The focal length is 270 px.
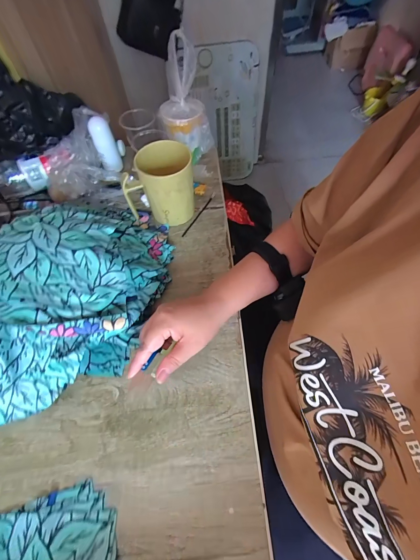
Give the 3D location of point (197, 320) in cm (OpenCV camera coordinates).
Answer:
(-1.5, 4.6, 30.8)

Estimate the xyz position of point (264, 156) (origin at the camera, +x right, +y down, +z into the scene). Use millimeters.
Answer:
(328, -749, 1627)

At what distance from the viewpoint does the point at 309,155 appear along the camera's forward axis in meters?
1.596

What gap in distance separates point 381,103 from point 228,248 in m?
2.006

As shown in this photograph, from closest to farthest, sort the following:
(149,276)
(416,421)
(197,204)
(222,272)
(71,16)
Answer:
(416,421) < (149,276) < (222,272) < (197,204) < (71,16)

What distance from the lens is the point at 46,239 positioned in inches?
12.79

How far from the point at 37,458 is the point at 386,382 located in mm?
360

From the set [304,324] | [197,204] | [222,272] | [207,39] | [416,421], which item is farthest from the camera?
[207,39]

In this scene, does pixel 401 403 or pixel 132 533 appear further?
pixel 132 533

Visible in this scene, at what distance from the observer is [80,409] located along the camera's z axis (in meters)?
0.323

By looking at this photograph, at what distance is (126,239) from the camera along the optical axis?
15.56 inches

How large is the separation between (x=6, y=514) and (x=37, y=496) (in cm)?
3.1

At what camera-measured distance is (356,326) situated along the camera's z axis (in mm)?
208

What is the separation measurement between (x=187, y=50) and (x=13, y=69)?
296 millimetres

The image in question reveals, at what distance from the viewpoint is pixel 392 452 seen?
0.594ft

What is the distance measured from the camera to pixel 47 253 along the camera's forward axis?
32.1 cm

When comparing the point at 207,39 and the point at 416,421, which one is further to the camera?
the point at 207,39

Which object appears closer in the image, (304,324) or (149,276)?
(304,324)

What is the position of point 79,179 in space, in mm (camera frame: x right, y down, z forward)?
(-222, -172, 458)

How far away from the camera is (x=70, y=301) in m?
0.317

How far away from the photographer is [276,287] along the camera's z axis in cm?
35.8

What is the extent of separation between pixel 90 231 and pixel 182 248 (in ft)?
0.467

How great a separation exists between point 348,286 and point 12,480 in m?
0.393
